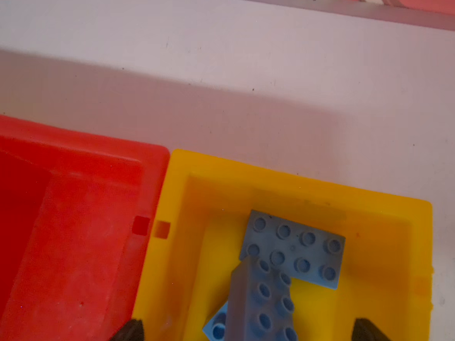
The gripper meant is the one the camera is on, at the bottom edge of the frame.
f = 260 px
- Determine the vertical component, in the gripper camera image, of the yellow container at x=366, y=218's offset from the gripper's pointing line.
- The up/down move of the end effector in its own frame that lines it up with the yellow container at x=366, y=218 is 0.7 inches up.
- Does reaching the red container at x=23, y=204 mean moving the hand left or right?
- To bring the tool in line with the red container at x=23, y=204, nudge it left.
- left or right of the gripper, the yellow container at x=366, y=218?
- With the gripper as reference, the yellow container at x=366, y=218 sits to the right.
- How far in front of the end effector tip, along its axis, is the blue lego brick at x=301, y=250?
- Moving straight along its axis, the tool tip reaches the level of the blue lego brick at x=301, y=250 after 2.4 inches.
